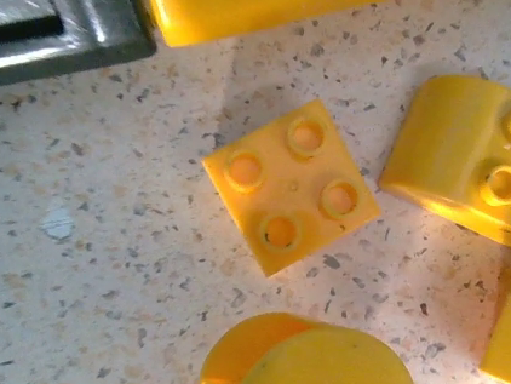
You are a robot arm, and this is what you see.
Q: Not the length, the width: how wide is the square four-stud lego @ 291,185 (inches)? Reply in plain English.
A: It's about 1.2 in across.
Q: Can you tell how far the curved four-stud lego @ 497,173 is from the camera (inches)? Reply in plain English.
A: I'd estimate 4.5 in.
